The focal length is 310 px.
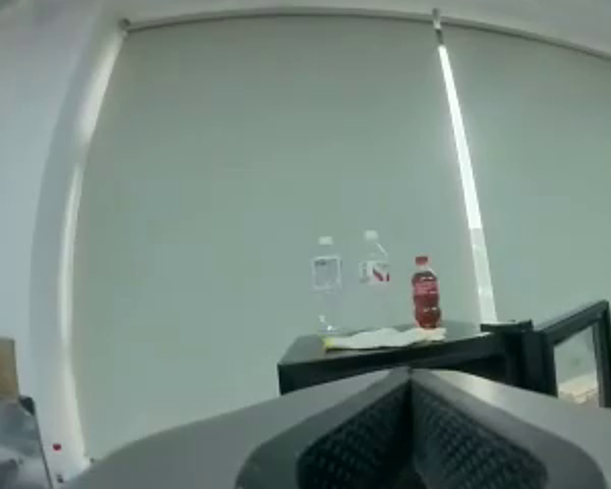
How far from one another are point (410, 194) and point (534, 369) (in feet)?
3.180

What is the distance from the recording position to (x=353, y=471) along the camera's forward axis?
7.8 centimetres

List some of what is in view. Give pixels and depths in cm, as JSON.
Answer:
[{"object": "red soda bottle", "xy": [426, 296], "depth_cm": 65.7}]

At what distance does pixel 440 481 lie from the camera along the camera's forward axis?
3.08 inches

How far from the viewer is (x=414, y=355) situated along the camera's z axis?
42.6 cm

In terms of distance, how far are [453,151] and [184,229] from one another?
1.215m

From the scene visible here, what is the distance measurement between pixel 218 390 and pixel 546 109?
6.841 feet

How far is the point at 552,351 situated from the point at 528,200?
1.111m

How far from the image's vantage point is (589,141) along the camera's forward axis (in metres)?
1.168

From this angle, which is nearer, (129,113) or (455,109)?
(455,109)

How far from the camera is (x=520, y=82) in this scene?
1262 mm

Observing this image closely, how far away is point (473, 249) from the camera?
1171 mm

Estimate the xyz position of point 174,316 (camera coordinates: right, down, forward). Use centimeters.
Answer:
(-52.6, 28.5, 125.3)

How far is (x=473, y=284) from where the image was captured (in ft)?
3.790

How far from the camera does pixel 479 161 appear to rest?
1224 mm

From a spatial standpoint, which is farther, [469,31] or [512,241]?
[469,31]

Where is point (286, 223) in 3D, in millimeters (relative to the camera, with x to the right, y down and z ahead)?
(-79, -85, 1267)
